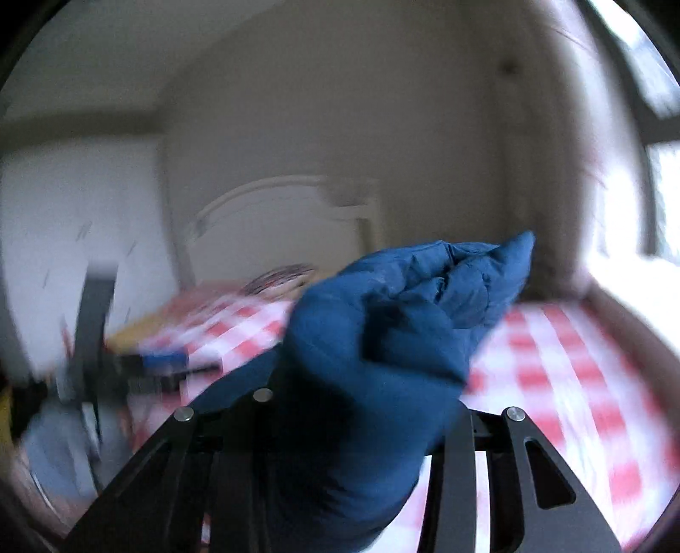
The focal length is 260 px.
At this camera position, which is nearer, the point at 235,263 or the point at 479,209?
the point at 479,209

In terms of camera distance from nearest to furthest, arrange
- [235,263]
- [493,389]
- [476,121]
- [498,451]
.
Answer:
[498,451], [493,389], [476,121], [235,263]

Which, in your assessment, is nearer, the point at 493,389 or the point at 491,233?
the point at 493,389

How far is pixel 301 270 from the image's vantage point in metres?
1.347

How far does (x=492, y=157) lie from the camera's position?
1.054 meters

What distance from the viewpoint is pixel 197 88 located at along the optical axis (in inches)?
59.64

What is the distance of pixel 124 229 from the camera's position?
1.659 meters

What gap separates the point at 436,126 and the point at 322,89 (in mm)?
696

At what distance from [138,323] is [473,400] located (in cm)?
232.1

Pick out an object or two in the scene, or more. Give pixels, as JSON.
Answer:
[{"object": "dark blue quilted garment", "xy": [383, 349]}]

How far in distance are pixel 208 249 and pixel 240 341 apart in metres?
1.523

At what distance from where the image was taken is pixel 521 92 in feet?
2.075

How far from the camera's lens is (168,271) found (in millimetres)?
2071

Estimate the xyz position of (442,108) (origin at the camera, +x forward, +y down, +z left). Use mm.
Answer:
(1055, -892, -516)

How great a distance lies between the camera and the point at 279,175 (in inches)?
58.68

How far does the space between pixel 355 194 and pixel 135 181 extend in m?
2.039

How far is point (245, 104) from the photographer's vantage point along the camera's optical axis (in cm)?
142.5

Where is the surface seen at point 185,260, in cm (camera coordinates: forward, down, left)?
(201.3, -19.2, 137.4)
